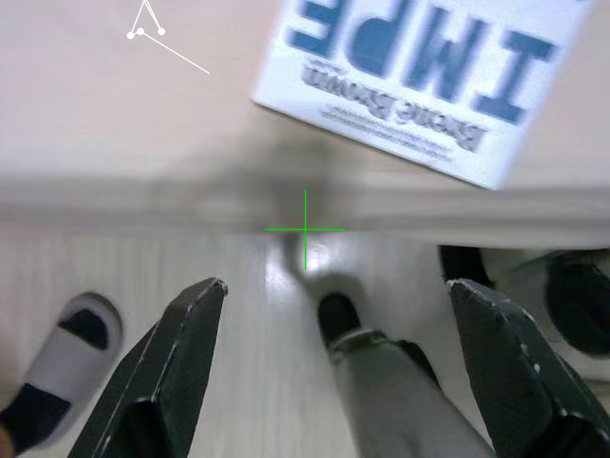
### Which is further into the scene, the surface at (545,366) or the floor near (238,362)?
The floor near (238,362)

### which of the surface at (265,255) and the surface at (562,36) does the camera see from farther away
The surface at (265,255)

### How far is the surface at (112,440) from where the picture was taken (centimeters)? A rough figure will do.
About 6 cm

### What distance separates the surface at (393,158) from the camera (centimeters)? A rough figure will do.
About 23 cm

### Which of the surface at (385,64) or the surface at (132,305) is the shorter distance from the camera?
The surface at (385,64)

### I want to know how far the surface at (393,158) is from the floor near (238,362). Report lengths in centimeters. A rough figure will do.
About 54 cm

